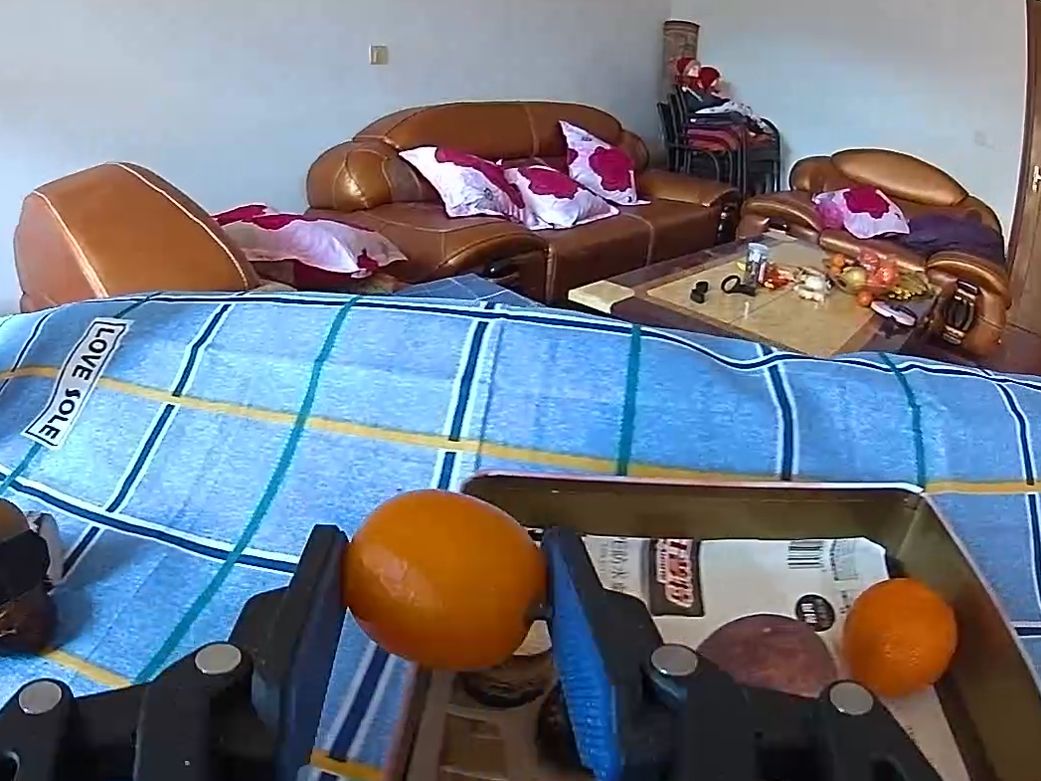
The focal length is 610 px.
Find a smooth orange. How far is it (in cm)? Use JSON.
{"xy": [899, 644], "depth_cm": 15.0}
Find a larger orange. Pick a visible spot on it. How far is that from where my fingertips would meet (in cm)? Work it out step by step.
Where the fingertips would meet: at (444, 552), depth ~ 12.9 cm
Larger orange: at (440, 571), depth ~ 10.5 cm
Forward = object depth - fingertip depth = 10.5 - 12.9 = -2.4 cm
Right of the fingertips ~ -0.1 cm
Down from the fingertips ~ -0.3 cm
Total distance = sqrt(forward**2 + right**2 + down**2) = sqrt((-2.4)**2 + (-0.1)**2 + (-0.3)**2) = 2.4 cm
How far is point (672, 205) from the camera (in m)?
2.884
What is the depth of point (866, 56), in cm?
277.7
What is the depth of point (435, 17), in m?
2.563
